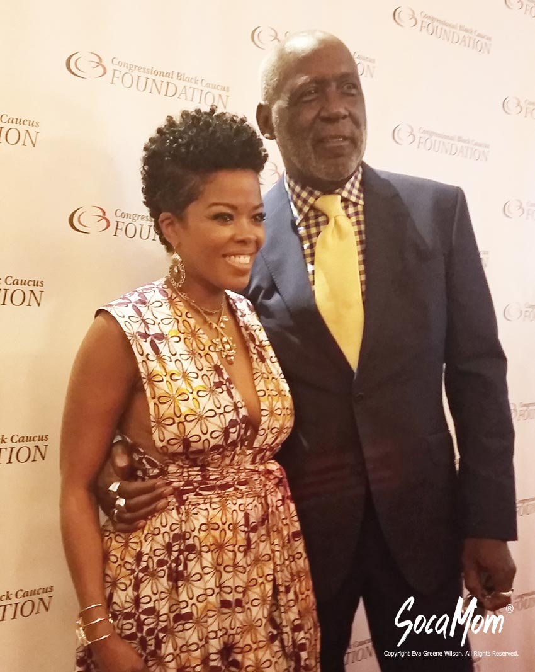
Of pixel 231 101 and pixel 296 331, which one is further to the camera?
pixel 231 101

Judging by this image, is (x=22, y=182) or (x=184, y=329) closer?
(x=184, y=329)

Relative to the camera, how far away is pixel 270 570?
4.04ft

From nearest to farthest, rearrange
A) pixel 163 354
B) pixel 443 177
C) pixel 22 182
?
pixel 163 354, pixel 22 182, pixel 443 177

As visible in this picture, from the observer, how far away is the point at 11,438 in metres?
1.51

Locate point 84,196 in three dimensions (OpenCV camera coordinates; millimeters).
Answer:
(-455, -347, 1549)

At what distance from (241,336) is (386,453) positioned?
0.39 m

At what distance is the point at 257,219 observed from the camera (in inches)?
49.6

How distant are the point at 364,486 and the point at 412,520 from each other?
0.41 feet

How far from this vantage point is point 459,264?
1.34 meters

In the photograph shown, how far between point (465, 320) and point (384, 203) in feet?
1.02

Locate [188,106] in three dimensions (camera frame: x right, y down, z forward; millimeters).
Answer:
(-211, -614, 1665)

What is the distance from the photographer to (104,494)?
118cm

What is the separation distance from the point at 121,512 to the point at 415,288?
29.5 inches

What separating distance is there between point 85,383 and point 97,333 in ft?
0.31

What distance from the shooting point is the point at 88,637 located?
1107 millimetres

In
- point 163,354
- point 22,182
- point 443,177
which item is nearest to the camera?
point 163,354

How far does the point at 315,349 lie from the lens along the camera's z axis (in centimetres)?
131

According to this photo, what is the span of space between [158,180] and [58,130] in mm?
434

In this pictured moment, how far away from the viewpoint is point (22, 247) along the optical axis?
1490 mm

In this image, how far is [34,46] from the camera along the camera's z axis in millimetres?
1471

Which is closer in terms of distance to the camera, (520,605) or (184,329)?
(184,329)

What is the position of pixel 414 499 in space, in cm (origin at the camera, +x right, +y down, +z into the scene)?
(31, 35, 132)
